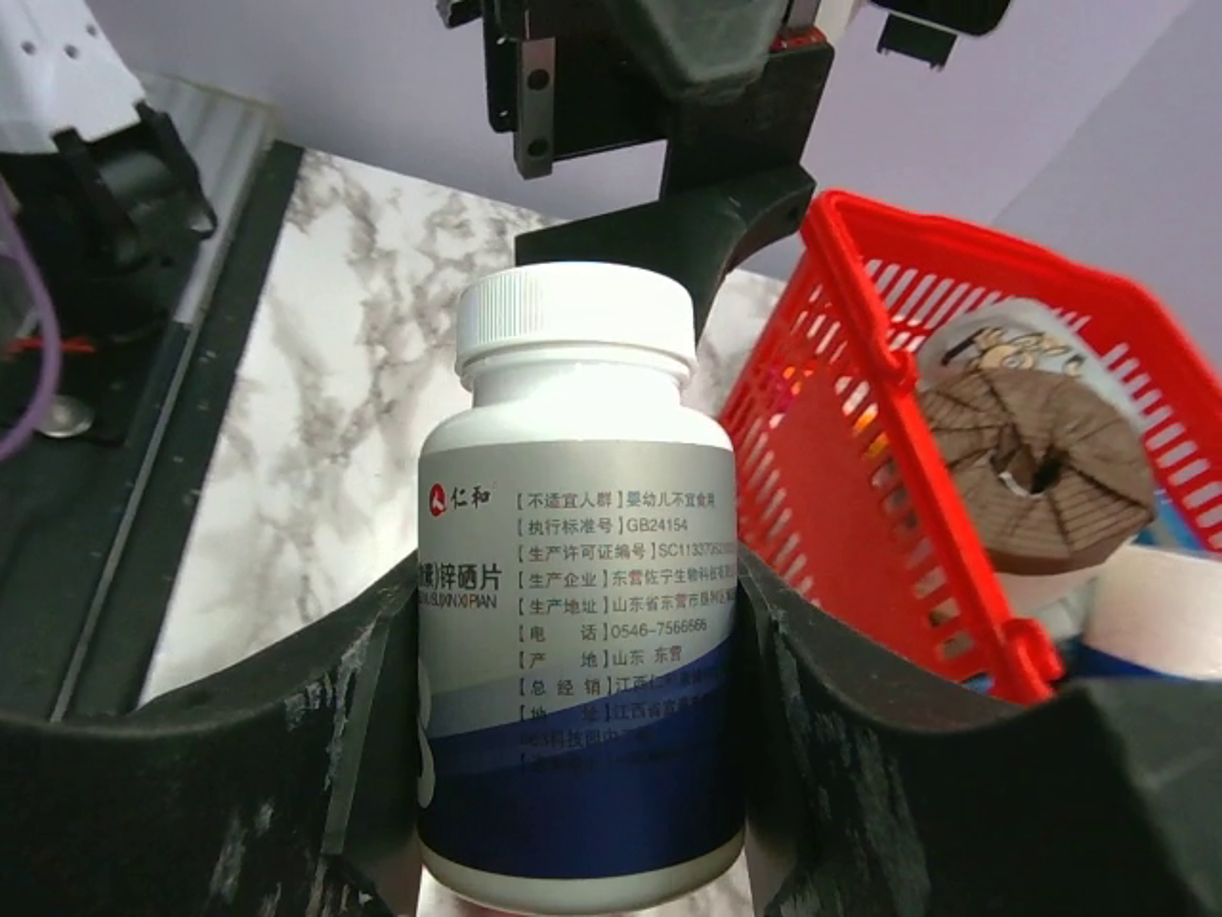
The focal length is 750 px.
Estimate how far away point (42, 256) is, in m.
0.409
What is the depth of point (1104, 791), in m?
0.036
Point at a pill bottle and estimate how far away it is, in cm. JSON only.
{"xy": [579, 791], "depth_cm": 8.9}
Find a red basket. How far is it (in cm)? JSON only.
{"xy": [850, 507], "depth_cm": 41.0}
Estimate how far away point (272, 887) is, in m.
0.070
